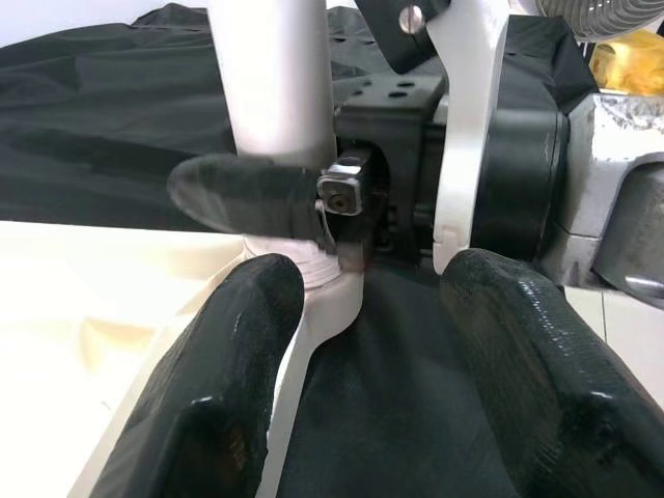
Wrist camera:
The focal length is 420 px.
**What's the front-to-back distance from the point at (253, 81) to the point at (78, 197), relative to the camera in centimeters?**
Around 13.9cm.

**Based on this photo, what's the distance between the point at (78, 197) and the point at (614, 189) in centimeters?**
Around 28.5cm.

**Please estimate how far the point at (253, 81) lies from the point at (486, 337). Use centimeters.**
Around 9.8cm.

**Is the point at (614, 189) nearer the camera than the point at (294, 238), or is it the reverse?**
The point at (614, 189).

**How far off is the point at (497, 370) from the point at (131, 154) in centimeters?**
Around 30.8cm.

